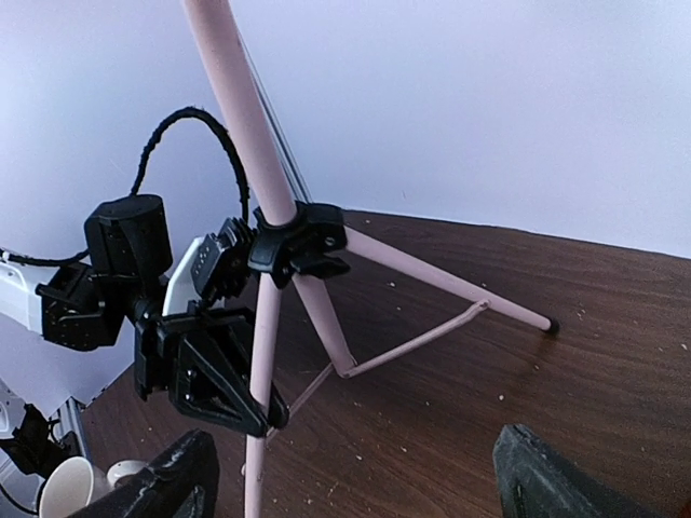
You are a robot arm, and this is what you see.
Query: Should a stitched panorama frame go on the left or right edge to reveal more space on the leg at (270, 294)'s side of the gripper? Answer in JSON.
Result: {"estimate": "left"}
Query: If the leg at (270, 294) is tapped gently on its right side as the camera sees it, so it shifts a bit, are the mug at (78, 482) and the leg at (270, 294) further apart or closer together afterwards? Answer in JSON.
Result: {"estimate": "closer together"}
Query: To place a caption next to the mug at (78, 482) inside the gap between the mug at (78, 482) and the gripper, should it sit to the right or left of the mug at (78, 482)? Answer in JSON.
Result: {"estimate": "right"}
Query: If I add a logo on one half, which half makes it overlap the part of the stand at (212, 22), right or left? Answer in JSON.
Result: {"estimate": "left"}
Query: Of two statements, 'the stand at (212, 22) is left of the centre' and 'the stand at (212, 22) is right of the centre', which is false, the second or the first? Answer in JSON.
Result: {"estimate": "the second"}
